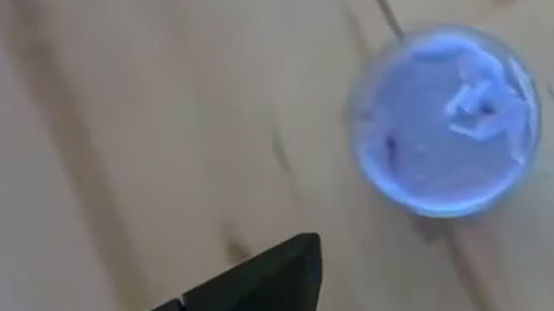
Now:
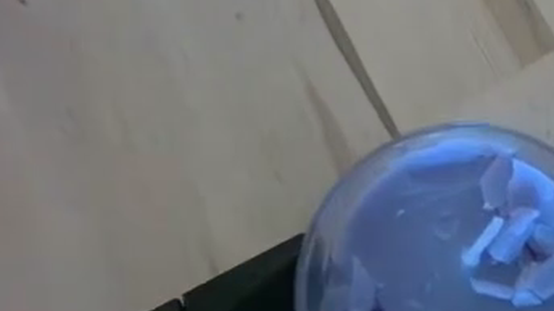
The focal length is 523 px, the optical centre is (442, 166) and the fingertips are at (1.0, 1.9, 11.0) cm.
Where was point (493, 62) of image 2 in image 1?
[475, 1]
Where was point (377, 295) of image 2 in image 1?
[391, 132]
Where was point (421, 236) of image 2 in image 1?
[419, 95]
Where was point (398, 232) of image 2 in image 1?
[405, 92]
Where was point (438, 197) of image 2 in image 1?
[431, 72]
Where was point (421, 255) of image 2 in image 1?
[419, 107]
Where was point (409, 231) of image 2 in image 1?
[412, 92]
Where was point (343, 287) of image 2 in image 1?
[370, 123]
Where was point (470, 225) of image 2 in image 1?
[450, 90]
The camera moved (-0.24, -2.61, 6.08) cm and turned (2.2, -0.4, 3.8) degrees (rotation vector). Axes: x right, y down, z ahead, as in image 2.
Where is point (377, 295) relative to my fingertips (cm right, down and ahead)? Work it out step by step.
In image 1: (391, 132)
Lens distortion: small
With the camera's turn undone = (391, 132) rotated by (-2.2, 0.4, -3.8) degrees = (393, 155)
Disparity in y = 155 - 295 = -140 px
Pixels from centre = 155 - 166 = -11 px
Depth = (focal length * move down - pixels from centre * move ahead) / disparity = (523 * (-2.61) - (-11) * 6.08) / (-140) = (-1365.03 - (-66.88)) / (-140) = -1298.15 / (-140) = 9.3 cm
Right of the camera = (x - centre x) * depth / focal length = (377 - 442) * 9.3 / 523 = -1.2 cm
Down from the camera = (y - centre y) * depth / focal length = (295 - 166) * 9.3 / 523 = 2.3 cm
Offset = (right, down, depth) - fingertips = (-1.2, 2.3, 9.3) - (1.0, 1.9, 11.0) = (-2.2, 0.4, -1.7) cm
Between the fingers? maybe
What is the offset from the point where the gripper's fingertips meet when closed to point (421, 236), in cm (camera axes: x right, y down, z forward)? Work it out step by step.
In image 1: (419, 95)
Lens distortion: small
With the camera's turn undone = (419, 95) rotated by (-2.2, 0.4, -3.8) degrees = (419, 117)
Disparity in y = 117 - 236 = -119 px
Pixels from centre = 117 - 166 = -49 px
Depth = (focal length * move down - pixels from centre * move ahead) / disparity = (523 * (-2.61) - (-49) * 6.08) / (-119) = (-1365.03 - (-297.92)) / (-119) = -1067.11 / (-119) = 9.0 cm
Right of the camera = (x - centre x) * depth / focal length = (421 - 442) * 9.0 / 523 = -0.4 cm
Down from the camera = (y - centre y) * depth / focal length = (236 - 166) * 9.0 / 523 = 1.2 cm
Offset = (right, down, depth) - fingertips = (-0.4, 1.2, 9.0) - (1.0, 1.9, 11.0) = (-1.4, -0.7, -2.0) cm
Between the fingers? maybe
